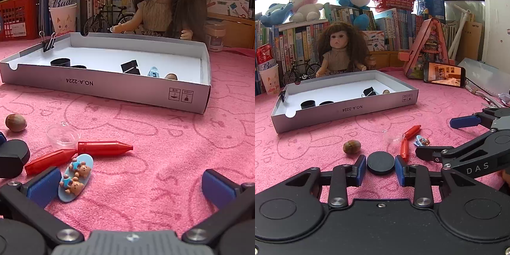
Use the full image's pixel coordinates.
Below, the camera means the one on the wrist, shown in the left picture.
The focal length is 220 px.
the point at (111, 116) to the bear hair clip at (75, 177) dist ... 3.9 inches
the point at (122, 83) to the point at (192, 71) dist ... 6.2 inches
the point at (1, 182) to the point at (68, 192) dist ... 2.4 inches
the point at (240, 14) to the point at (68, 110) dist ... 19.7 inches
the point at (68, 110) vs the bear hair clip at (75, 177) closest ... the bear hair clip at (75, 177)
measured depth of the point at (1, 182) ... 6.0 inches
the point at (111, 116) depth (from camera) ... 9.3 inches
